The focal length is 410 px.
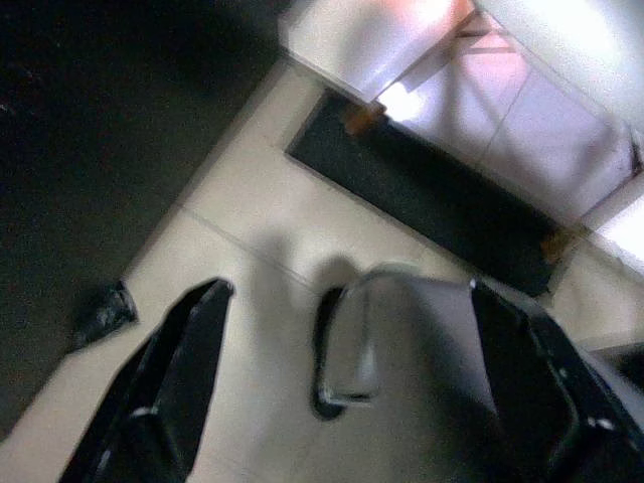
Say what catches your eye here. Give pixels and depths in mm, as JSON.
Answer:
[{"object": "pale tiled floor", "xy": [242, 242], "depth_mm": 611}]

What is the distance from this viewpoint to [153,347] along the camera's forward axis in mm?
78

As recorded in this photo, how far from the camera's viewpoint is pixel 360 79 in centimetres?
62.1

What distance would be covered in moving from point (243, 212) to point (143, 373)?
55.6 centimetres

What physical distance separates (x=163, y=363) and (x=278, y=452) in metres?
0.582

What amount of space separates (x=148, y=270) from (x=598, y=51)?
22.32 inches

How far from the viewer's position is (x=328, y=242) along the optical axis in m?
0.623

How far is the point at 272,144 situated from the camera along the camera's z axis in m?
0.634

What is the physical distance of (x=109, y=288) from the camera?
55.8cm

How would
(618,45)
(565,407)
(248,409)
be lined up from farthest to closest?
(248,409) → (618,45) → (565,407)

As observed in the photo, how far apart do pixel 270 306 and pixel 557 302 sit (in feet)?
1.451

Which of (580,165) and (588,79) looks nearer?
(588,79)

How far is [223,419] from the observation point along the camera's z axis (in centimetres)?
58.0

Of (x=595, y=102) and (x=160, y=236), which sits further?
(x=160, y=236)

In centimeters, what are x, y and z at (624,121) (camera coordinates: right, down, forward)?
(20.1, -8.0, 27.7)

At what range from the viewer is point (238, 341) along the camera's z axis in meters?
0.594

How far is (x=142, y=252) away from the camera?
58.7 cm

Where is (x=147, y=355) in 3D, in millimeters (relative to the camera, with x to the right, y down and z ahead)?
(-33, 21, 76)
